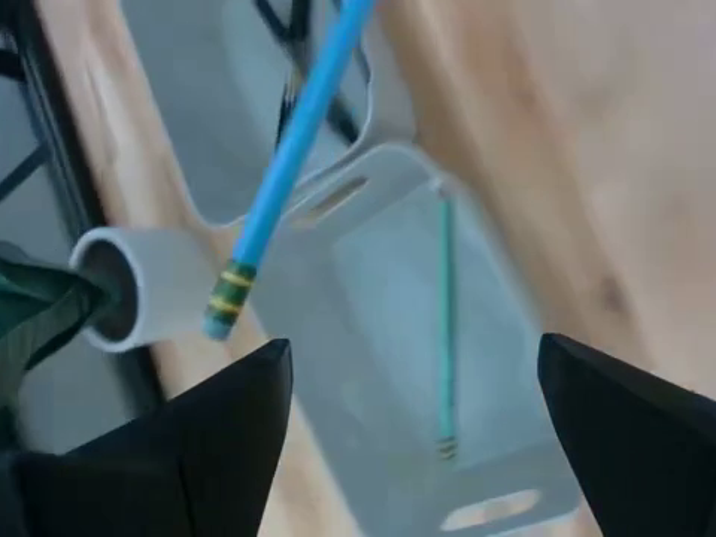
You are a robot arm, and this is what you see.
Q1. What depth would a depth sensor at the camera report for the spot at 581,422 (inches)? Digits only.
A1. 3.4

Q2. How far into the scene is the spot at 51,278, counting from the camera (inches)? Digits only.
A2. 12.4

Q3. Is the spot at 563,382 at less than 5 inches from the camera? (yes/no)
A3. Yes

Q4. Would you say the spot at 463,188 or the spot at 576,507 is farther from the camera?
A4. spot at 463,188

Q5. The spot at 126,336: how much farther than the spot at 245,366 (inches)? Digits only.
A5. 11.0

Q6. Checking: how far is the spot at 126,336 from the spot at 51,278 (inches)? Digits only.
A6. 2.9

